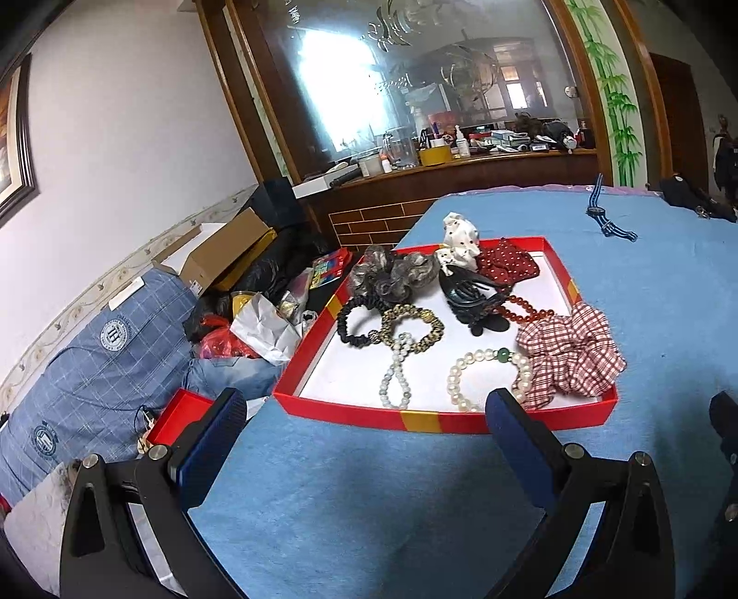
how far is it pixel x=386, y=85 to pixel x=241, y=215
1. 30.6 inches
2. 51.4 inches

1. 30.6 inches

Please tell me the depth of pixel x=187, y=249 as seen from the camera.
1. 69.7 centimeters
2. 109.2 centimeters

2. 109.2 centimeters

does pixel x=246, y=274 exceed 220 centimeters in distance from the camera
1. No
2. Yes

1. No

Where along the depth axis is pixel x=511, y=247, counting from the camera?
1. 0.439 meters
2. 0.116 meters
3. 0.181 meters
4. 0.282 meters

4. 0.282 meters

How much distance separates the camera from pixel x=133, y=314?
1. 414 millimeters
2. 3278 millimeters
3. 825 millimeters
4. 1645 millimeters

3. 825 millimeters

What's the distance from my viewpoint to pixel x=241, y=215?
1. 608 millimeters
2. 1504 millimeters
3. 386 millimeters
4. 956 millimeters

4. 956 millimeters

